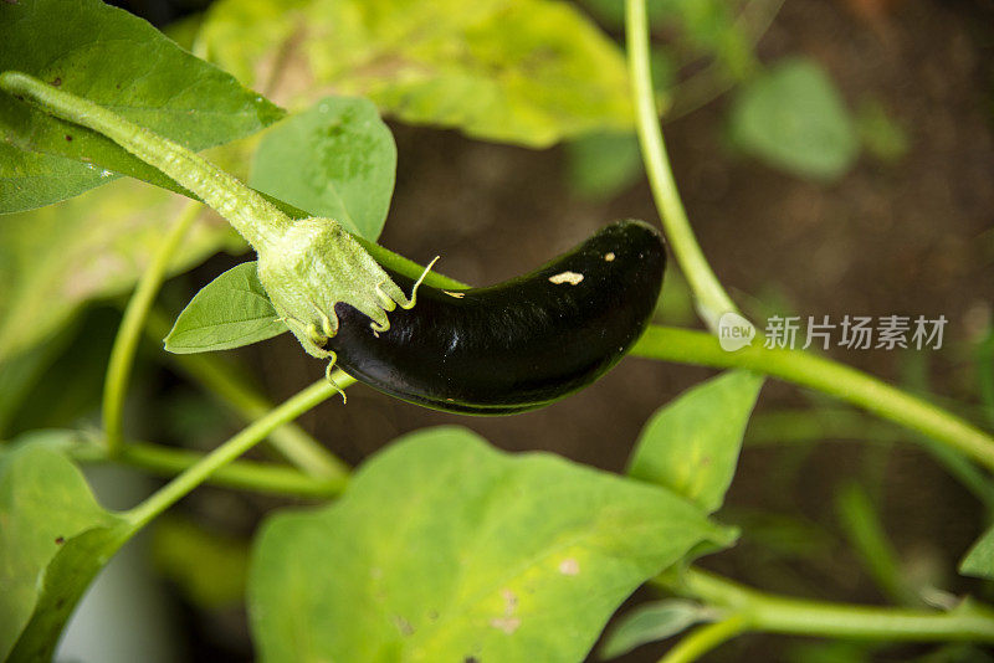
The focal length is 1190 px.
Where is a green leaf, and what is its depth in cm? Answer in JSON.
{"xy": [332, 164], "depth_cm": 40.5}
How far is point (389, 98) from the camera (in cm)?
54.2
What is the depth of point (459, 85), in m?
0.55
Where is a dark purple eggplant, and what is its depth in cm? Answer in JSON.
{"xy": [513, 330], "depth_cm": 34.1}
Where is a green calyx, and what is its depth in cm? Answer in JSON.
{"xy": [324, 281], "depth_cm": 32.6}
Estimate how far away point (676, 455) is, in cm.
45.2
